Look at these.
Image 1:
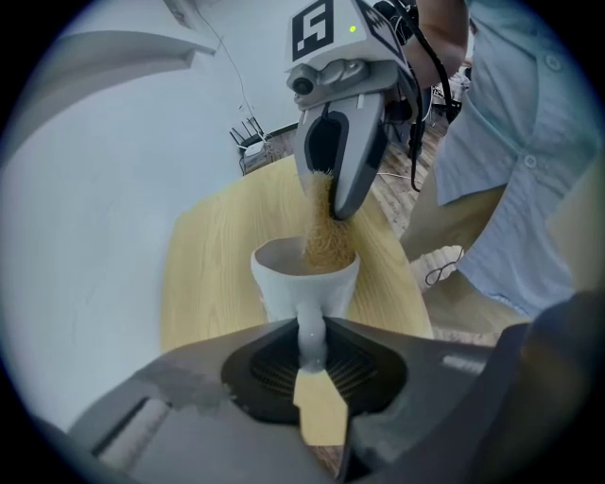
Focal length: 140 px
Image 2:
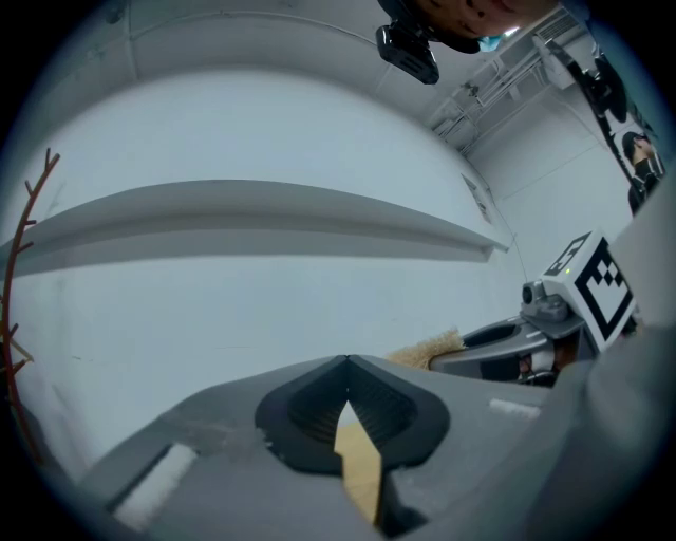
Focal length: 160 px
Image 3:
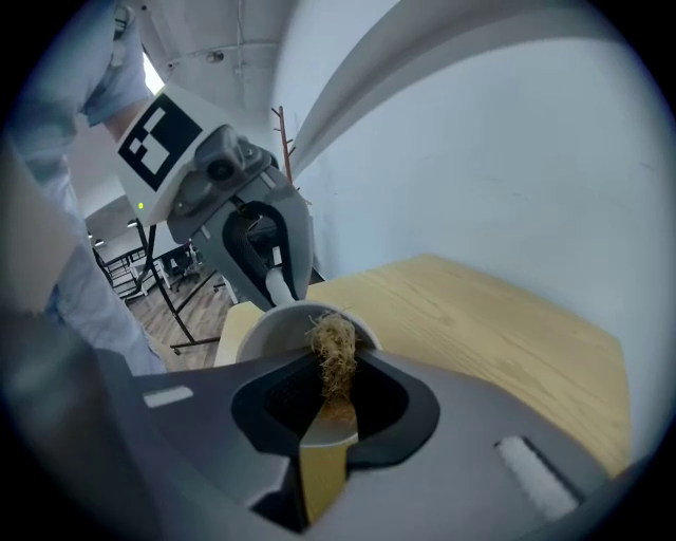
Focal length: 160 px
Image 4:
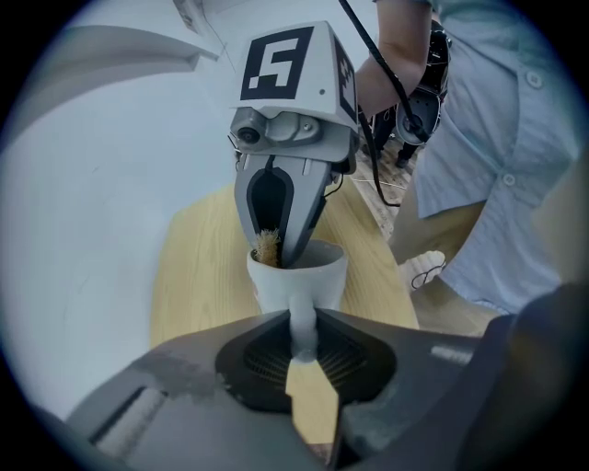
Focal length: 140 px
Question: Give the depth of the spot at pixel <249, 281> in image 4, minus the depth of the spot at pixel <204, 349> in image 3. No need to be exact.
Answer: -75 centimetres

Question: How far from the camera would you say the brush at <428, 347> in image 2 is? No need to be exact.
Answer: 14 centimetres

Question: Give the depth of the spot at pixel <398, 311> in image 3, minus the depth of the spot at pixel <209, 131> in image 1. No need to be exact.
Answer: -49 centimetres

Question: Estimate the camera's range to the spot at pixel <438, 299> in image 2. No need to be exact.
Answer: 75 centimetres

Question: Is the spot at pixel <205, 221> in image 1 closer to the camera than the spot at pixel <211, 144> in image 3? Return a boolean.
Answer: false

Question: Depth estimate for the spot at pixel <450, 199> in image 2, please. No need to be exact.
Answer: 83 centimetres

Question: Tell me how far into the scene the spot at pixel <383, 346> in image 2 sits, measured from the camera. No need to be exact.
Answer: 55 centimetres

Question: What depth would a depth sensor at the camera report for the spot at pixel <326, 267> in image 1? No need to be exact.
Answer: 13 centimetres

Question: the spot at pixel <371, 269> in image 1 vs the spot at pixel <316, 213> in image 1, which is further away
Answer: the spot at pixel <371, 269> in image 1

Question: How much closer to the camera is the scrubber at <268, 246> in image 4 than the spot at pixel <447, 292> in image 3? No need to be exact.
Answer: 18 centimetres

